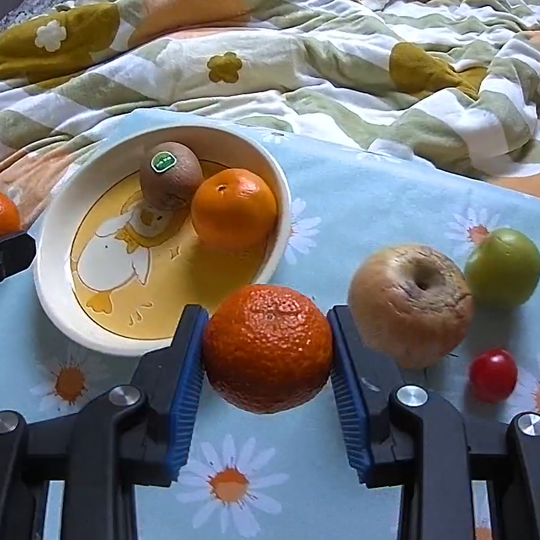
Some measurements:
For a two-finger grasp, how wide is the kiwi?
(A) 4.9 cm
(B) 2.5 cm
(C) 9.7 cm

A

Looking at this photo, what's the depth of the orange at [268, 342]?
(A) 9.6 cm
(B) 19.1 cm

A

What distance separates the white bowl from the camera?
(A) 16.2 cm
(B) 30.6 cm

B

